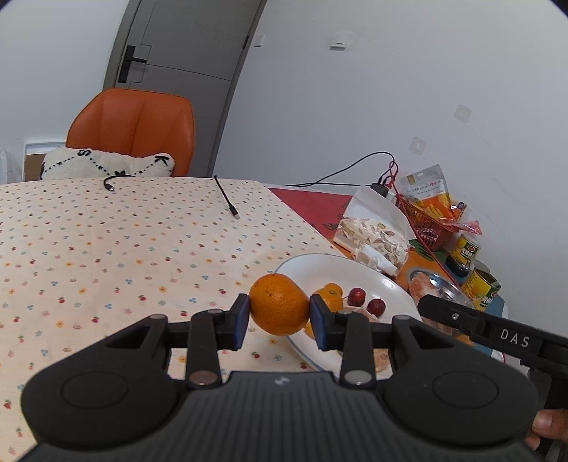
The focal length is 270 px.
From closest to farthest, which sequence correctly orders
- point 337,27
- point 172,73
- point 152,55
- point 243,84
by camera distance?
point 337,27
point 152,55
point 172,73
point 243,84

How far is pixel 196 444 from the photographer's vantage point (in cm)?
3.7

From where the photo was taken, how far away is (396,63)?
2.523ft

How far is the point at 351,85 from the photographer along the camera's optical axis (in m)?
0.937

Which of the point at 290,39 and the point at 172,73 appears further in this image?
the point at 172,73

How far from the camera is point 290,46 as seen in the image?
1.180 m

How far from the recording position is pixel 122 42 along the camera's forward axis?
3.239 feet

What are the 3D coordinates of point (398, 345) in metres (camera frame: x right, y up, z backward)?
(0.041, -0.038, -0.081)

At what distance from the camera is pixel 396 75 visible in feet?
2.563

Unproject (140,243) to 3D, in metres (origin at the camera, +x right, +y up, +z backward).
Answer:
(-0.179, -0.008, -0.301)

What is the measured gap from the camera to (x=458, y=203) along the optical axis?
0.678 metres

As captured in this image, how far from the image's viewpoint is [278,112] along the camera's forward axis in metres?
1.298

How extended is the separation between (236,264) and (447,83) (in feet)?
2.894

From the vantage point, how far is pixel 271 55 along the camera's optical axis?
4.268ft

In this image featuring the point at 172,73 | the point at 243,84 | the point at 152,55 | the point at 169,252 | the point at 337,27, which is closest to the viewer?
the point at 169,252

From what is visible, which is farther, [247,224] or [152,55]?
[152,55]

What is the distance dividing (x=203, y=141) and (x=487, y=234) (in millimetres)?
1737

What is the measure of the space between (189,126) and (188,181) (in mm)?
351

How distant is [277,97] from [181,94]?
64.9 cm

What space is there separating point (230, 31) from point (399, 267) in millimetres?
1760

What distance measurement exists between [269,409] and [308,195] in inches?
26.35

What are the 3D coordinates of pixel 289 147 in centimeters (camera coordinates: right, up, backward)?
(4.2, 44.2, -125.2)

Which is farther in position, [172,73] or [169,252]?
[172,73]
